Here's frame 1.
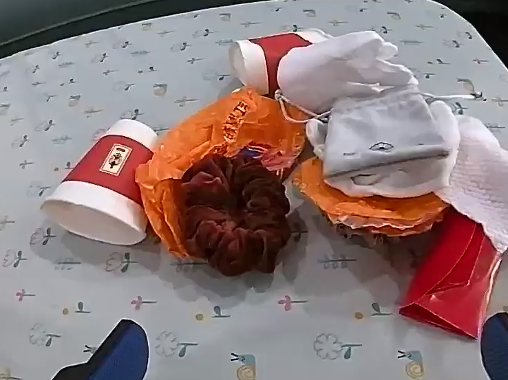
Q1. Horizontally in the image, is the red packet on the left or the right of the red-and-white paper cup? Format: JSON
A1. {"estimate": "right"}

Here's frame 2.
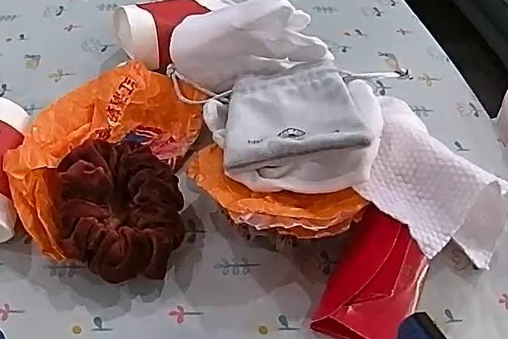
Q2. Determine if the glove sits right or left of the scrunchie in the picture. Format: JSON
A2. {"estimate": "right"}

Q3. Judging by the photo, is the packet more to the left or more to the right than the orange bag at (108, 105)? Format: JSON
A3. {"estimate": "right"}

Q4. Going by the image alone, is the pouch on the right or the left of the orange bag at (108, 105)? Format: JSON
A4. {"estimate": "right"}

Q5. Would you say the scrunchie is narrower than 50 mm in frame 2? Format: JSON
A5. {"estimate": false}

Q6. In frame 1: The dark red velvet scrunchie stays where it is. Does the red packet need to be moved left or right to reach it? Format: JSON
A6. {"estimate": "left"}

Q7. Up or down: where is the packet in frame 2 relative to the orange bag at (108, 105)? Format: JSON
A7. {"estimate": "down"}

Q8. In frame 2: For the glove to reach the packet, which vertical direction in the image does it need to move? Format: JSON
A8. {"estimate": "down"}

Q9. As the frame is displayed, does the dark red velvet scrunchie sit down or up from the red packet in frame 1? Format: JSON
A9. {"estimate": "up"}

